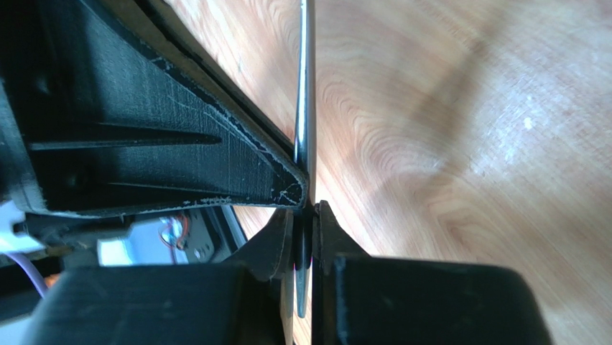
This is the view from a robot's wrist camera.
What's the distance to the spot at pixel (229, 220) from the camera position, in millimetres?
The depth is 321 millimetres.
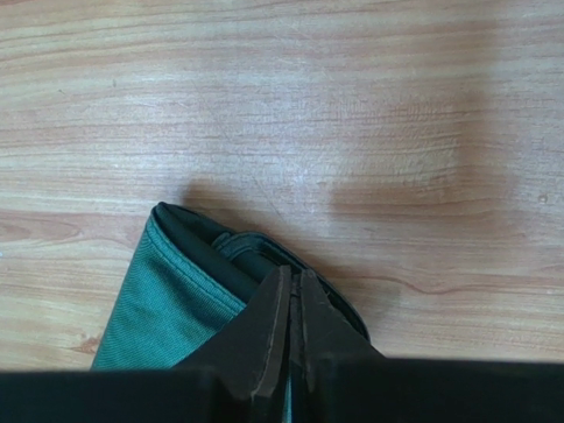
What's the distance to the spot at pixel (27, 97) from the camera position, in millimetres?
The depth is 191 millimetres.
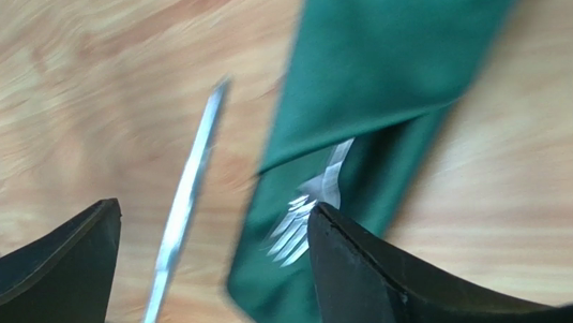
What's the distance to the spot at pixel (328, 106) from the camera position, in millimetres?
The depth is 231 millimetres.
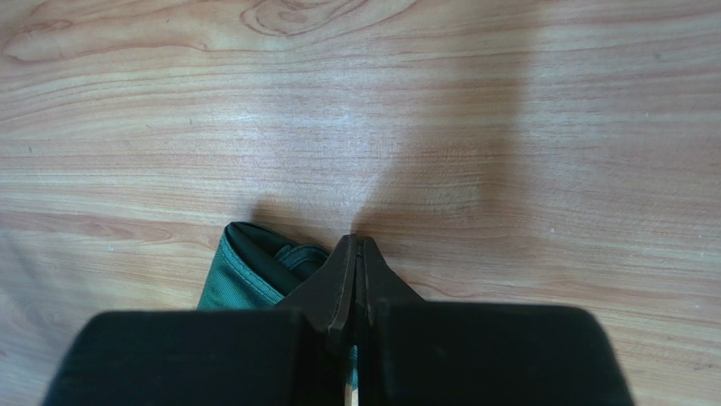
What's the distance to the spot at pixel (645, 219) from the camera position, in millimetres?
The depth is 114 millimetres.
